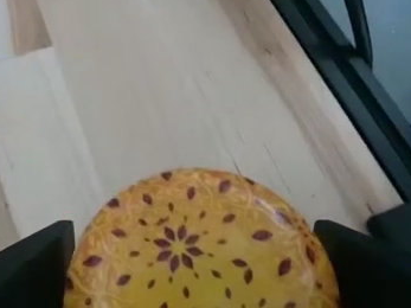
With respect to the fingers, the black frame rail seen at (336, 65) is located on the right.
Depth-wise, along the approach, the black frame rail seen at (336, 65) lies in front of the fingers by 7.3 cm.
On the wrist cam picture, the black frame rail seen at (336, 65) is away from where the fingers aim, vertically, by 4.3 cm up.
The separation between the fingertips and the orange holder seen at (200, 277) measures 2.6 cm.
